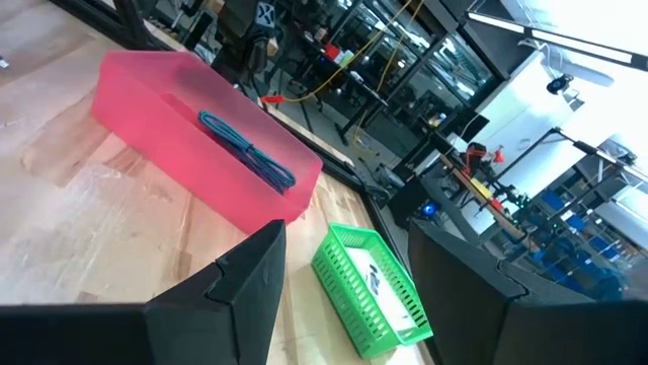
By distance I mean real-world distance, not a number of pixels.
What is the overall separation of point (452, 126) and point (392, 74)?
38.26 inches

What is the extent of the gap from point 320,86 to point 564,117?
3.186 m

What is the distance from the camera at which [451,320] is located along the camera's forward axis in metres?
0.079

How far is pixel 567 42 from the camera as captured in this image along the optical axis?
305.1 cm

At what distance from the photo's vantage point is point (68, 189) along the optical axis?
0.260 metres

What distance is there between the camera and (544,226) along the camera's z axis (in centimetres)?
356.5

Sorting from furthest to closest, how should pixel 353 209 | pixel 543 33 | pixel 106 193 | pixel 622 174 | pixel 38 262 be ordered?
pixel 622 174 > pixel 543 33 > pixel 353 209 > pixel 106 193 > pixel 38 262

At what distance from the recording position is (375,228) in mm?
641

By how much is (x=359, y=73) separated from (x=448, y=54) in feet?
4.003

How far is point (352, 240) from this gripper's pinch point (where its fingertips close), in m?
0.337

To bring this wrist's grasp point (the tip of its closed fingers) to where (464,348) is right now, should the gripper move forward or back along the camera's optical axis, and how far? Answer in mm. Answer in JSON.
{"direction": "back", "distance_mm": 35}

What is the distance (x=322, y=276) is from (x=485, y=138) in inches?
188.55

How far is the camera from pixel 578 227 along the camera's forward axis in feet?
12.094

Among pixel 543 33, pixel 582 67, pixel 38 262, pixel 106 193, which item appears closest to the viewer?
pixel 38 262

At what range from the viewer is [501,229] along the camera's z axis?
3.100 meters

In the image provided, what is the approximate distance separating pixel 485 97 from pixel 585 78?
1133 millimetres

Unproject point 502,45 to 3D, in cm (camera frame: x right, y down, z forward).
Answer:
(240.4, -178.0, 433.6)

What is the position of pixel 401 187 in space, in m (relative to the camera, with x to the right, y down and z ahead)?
(0.886, 0.086, 3.673)

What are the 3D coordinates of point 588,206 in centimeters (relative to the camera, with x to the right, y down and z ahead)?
(301.5, 30.6, 367.5)

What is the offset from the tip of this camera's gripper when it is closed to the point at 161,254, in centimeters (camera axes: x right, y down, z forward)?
(-14.5, 4.5, 16.5)

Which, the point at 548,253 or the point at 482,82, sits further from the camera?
the point at 482,82

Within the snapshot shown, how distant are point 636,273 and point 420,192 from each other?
2515 mm

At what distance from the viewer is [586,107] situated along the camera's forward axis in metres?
4.020

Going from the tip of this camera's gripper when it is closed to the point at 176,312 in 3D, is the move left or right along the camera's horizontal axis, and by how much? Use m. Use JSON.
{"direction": "left", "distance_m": 0.028}

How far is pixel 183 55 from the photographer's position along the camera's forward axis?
0.459 m

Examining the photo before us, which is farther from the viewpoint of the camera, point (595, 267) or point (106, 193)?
point (595, 267)

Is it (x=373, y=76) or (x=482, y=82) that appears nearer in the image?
(x=373, y=76)
